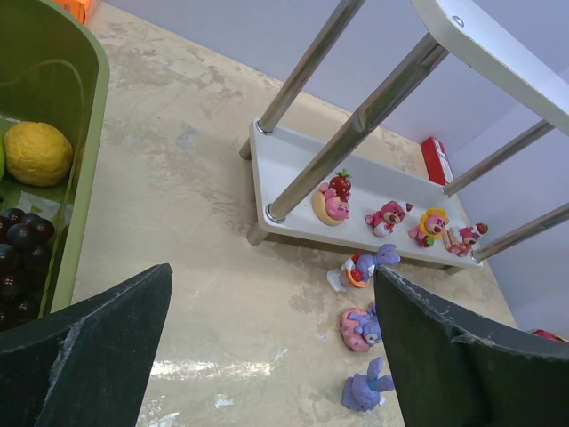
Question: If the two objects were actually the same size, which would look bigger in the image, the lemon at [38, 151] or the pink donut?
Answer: The lemon.

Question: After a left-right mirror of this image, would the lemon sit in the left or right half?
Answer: Right.

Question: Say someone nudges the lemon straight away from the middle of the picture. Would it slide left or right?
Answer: Left.

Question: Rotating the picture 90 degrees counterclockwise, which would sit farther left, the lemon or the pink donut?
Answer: The lemon.

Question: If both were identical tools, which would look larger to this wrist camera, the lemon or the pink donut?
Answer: The lemon.

